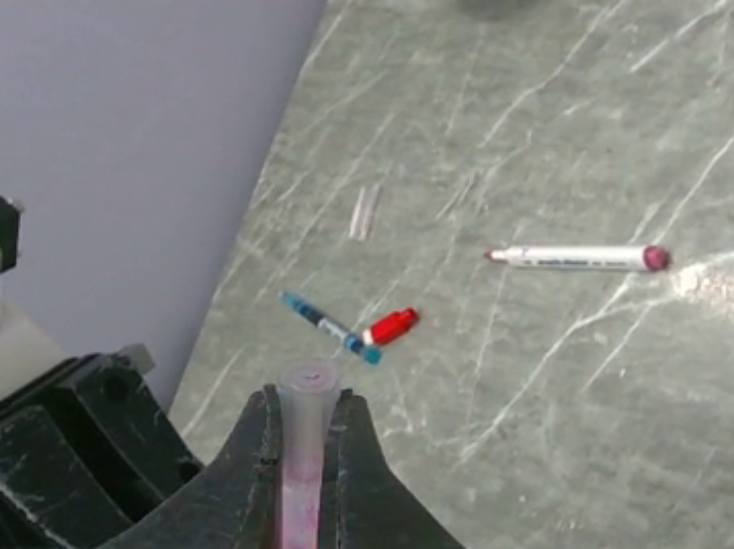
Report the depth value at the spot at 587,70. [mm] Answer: About 492 mm from the camera.
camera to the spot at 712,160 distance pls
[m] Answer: It's about 0.423 m away.
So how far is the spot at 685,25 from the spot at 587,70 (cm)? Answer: The distance is about 6.0 cm.
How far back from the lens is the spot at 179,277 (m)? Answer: Its depth is about 0.711 m.
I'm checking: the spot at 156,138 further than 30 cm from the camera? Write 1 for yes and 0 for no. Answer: 1
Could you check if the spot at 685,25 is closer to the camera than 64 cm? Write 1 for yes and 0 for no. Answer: 1
